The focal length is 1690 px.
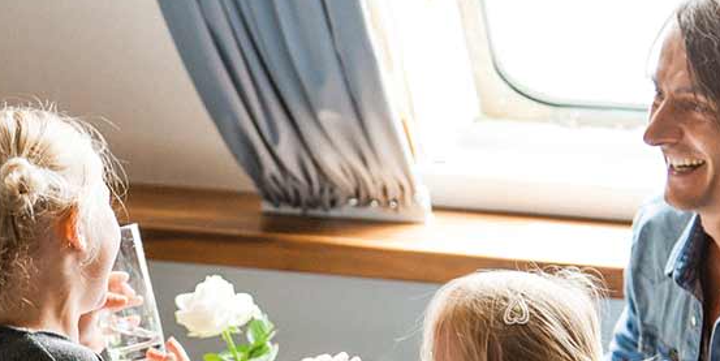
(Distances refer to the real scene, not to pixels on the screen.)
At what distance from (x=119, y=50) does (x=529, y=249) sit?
86cm

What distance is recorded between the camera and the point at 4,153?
172 centimetres

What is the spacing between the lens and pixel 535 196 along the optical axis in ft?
10.2

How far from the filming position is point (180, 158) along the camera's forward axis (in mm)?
3300

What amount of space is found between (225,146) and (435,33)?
447 millimetres

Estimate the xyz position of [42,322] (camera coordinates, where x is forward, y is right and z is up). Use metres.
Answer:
(1.74, -0.33, -0.15)

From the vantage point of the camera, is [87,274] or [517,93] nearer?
[87,274]

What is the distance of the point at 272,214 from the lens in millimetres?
3124

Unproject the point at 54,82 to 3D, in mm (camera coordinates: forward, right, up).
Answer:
(3238, -587, 187)

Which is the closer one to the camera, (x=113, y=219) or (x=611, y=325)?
(x=113, y=219)

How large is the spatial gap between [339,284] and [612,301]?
0.51 meters

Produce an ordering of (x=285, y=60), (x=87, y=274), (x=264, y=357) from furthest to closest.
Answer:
(x=285, y=60) → (x=264, y=357) → (x=87, y=274)

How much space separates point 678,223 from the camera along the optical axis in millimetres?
2206

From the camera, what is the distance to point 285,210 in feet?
10.3

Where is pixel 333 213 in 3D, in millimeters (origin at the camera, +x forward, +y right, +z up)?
(3101, -48, -60)

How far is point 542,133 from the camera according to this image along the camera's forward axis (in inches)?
129

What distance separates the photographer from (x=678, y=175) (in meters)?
2.01

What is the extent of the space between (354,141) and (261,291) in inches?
12.9

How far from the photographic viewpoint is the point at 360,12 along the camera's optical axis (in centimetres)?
276

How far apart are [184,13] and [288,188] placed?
414 millimetres

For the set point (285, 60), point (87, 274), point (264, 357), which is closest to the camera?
point (87, 274)

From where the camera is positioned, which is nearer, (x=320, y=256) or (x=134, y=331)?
(x=134, y=331)

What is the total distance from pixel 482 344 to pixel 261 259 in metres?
1.27
